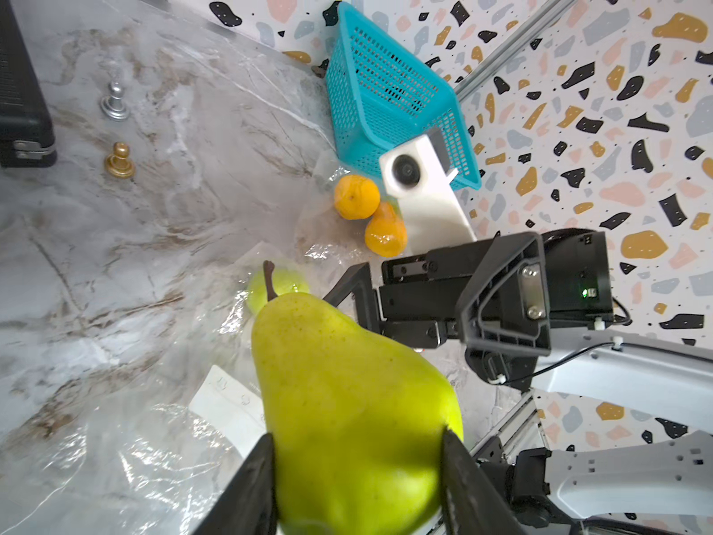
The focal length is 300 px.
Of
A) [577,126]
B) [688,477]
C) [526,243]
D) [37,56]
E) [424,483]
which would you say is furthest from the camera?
[577,126]

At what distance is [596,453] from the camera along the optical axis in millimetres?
365

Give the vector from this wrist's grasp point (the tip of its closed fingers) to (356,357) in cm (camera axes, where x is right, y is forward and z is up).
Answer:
(-0.1, 1.1, 2.4)

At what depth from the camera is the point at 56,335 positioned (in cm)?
25.3

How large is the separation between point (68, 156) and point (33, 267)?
0.358 feet

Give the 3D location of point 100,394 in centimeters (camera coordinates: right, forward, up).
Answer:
(-22.1, 25.8, -10.3)

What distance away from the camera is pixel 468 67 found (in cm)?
74.8

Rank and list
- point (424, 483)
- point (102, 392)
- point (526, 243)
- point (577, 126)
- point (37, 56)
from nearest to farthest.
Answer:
1. point (424, 483)
2. point (526, 243)
3. point (102, 392)
4. point (37, 56)
5. point (577, 126)

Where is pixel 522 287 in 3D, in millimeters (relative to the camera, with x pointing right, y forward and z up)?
(90, 161, -10)

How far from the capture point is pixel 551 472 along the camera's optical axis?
0.395 metres

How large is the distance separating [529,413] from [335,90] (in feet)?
2.542

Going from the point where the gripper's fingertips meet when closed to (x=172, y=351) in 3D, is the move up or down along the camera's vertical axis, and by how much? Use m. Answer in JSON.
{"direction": "down", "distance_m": 0.026}

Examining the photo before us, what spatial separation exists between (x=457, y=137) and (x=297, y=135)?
1.298 feet

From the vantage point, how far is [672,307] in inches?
21.98

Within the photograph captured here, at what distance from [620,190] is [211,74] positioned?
0.760 m

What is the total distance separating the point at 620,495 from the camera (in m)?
0.323

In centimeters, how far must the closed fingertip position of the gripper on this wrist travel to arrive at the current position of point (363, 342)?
3.2

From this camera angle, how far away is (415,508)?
8.0 cm

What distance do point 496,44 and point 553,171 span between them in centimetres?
30.7

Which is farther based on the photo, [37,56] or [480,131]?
[480,131]

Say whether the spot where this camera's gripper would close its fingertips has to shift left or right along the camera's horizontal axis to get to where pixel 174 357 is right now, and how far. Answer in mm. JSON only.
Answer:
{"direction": "left", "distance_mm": 184}

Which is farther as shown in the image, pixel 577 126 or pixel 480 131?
pixel 480 131

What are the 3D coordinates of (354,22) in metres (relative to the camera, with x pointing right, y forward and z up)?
(-0.004, 0.537, 0.398)

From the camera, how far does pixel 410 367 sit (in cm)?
10.2

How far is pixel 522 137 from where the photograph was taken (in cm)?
72.2

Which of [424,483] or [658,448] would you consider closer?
[424,483]

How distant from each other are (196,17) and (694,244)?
0.895 metres
